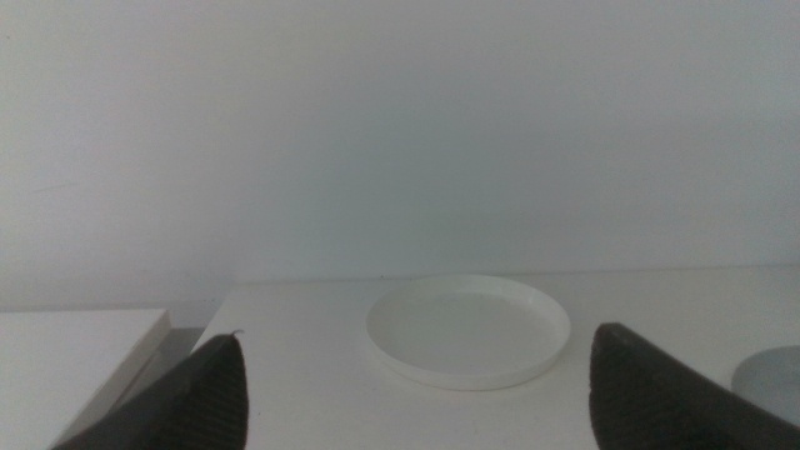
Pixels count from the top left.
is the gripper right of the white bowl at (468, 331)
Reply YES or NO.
NO

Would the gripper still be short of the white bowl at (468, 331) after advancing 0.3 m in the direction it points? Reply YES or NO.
YES

